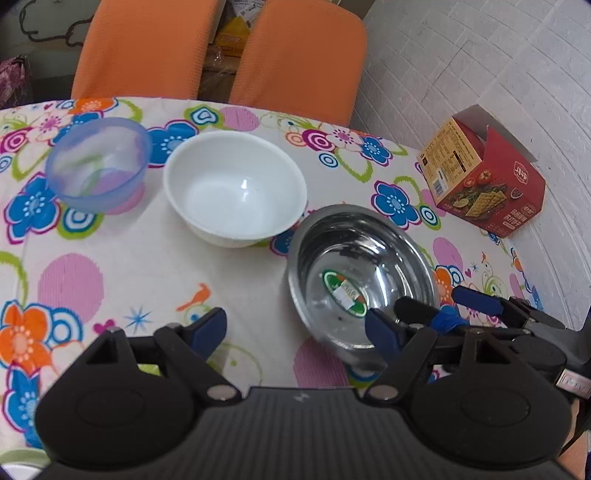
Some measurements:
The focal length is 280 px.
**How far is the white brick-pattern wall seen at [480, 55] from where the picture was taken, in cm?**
47.6cm

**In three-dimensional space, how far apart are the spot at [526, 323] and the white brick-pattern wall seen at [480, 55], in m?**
0.700m

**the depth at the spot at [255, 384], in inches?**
7.0in

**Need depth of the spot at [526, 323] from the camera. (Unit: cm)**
15.8cm

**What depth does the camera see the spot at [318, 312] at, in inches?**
8.8in

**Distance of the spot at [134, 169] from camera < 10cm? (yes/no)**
No

